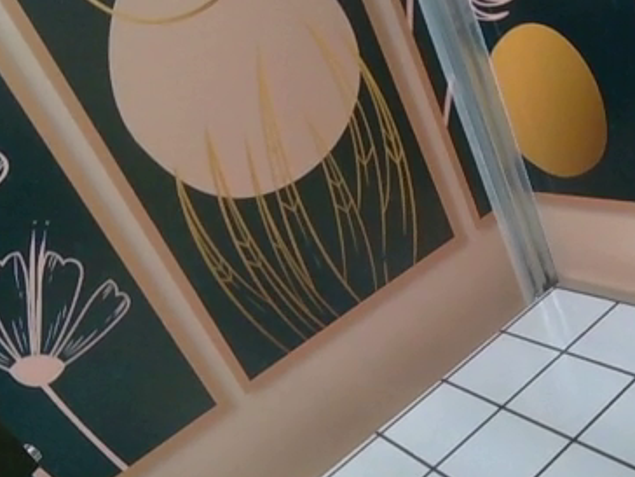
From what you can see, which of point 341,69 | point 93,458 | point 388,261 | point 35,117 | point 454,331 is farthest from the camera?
point 454,331

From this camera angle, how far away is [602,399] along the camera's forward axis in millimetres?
634

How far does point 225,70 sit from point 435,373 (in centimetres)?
40.8

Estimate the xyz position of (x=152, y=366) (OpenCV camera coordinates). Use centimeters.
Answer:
(-16.2, 12.8, 70.4)

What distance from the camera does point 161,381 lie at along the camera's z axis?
708 millimetres

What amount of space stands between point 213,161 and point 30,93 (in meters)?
0.17

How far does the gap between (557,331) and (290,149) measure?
1.193 feet

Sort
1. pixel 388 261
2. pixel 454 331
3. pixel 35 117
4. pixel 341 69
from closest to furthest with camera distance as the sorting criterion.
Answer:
1. pixel 35 117
2. pixel 341 69
3. pixel 388 261
4. pixel 454 331

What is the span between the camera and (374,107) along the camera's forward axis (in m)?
0.78

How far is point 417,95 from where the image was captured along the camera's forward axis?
807 mm

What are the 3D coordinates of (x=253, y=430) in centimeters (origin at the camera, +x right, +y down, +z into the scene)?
(-6.9, 21.1, 75.6)

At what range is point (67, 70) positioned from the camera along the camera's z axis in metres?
0.65

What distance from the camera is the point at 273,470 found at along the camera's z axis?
2.522 feet

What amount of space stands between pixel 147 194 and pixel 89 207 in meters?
0.05

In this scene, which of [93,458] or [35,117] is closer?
[35,117]

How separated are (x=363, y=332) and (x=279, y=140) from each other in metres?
0.24

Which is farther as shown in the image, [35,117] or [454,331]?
[454,331]

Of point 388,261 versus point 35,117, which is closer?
point 35,117

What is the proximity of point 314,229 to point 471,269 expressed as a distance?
0.23 meters

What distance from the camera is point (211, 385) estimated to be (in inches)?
28.88

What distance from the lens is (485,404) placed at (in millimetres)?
707

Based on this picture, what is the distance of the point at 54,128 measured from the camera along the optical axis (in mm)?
646

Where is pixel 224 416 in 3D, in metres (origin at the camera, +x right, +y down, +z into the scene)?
(-0.099, 0.191, 0.742)
